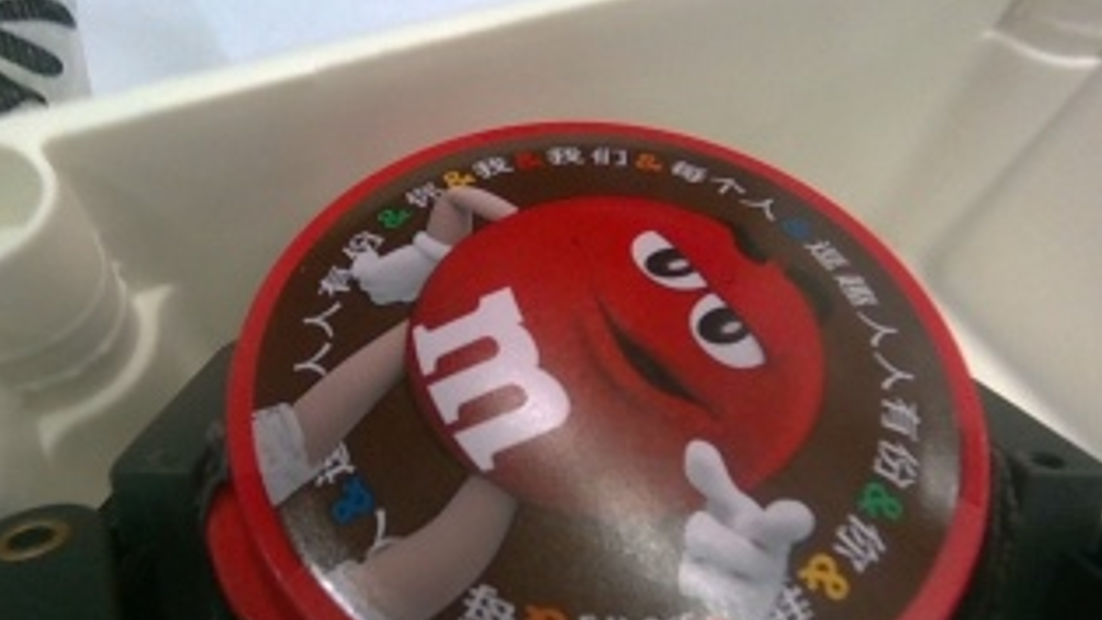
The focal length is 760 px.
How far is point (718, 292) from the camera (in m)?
0.06
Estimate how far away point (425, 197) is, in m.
0.07
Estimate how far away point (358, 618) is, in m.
0.05
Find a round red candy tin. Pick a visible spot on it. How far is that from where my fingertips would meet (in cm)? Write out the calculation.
Where the fingertips would meet: pixel (558, 372), depth ≈ 11.2 cm
Round red candy tin: pixel (599, 513), depth ≈ 5.3 cm
Ahead = object depth - fingertip depth = 5.3 - 11.2 = -5.9 cm
Right of the fingertips ≈ -0.2 cm
Down from the fingertips ≈ 0.6 cm
Distance = sqrt(ahead^2 + right^2 + down^2) = sqrt((-5.9)^2 + (-0.2)^2 + 0.6^2) = 5.9 cm
